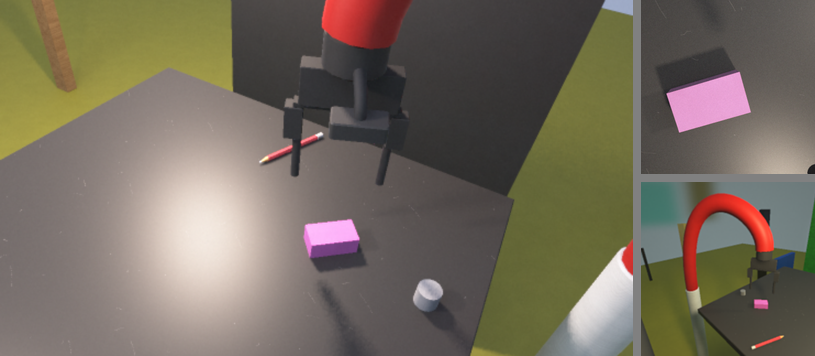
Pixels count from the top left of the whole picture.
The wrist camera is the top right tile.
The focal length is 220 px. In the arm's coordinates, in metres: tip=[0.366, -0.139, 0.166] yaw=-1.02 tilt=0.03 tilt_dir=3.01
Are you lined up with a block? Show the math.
Block: pixel (708, 100)
Spot straight below the gripper: (712, 116)
Gap right in the image ≈ -0.004 m
Gap up in the image ≈ 0.024 m
Image right, in the arm's axes = (cos(yaw), sin(yaw)) = (cos(-1.02), sin(-1.02)) = (0.523, -0.852)
Image up, in the arm's axes = (-sin(yaw), cos(yaw)) = (0.852, 0.523)
Move = gap right × image right + gap up × image up = -0.004 × (0.523, -0.852) + 0.024 × (0.852, 0.523) = (0.018, 0.016) m
Goal = tip + move = (0.366, -0.139) + (0.018, 0.016) = (0.384, -0.123) m
Distance to move = √(0.018² + 0.016²) = 0.024 m
Lined up (within 0.02 m)? 0.024 ≥ 0.02, so no
